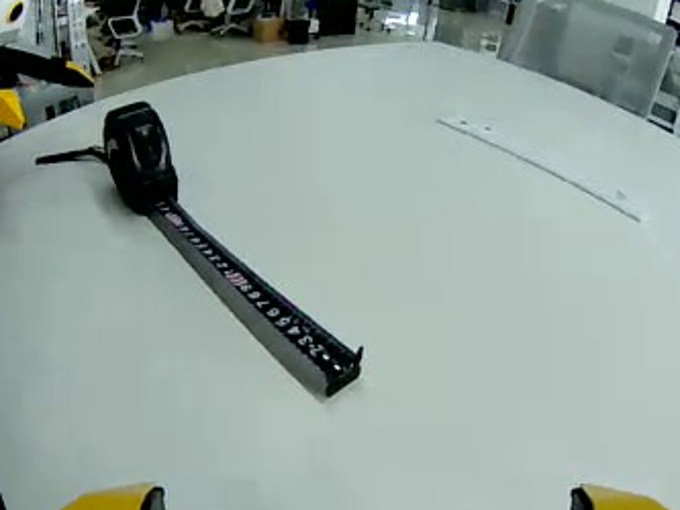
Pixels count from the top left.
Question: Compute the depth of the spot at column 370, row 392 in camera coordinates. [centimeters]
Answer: 22.9 centimeters

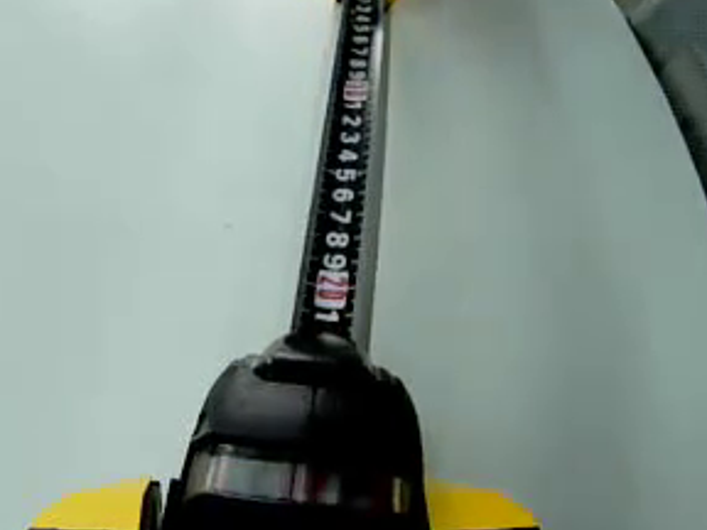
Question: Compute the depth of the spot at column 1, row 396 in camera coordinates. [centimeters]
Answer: 15.5 centimeters

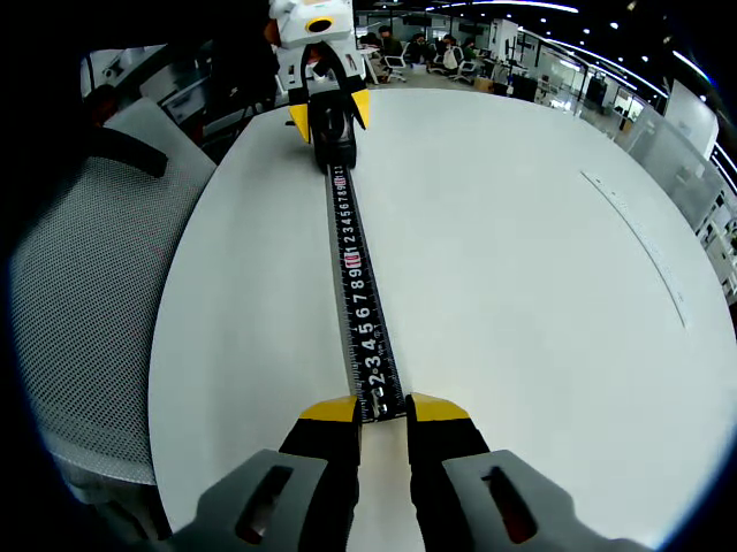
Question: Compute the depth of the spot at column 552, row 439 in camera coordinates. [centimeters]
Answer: 10.0 centimeters

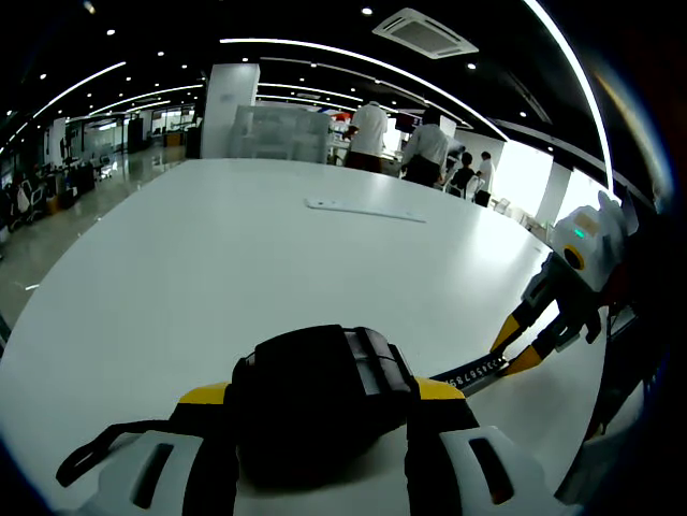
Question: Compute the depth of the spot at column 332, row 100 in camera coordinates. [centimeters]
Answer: 512.3 centimeters

